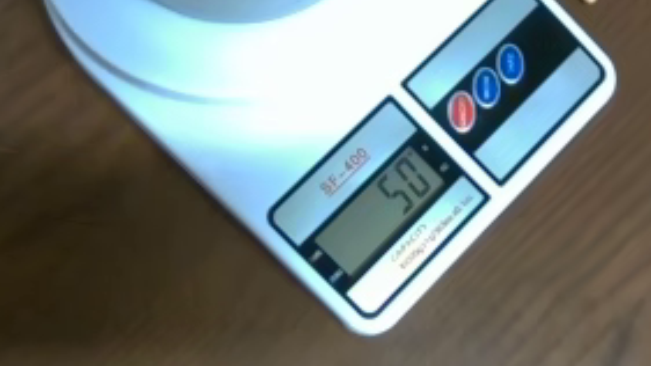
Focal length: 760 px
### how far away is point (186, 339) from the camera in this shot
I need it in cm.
Maybe 28.6 cm.

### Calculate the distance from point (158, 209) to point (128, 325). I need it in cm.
About 4.6 cm, straight-line.

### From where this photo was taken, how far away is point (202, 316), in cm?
Approximately 28.9 cm.

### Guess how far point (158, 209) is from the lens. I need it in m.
Approximately 0.301 m.

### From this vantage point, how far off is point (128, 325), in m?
Roughly 0.287 m.

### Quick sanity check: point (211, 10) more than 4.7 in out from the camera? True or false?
true

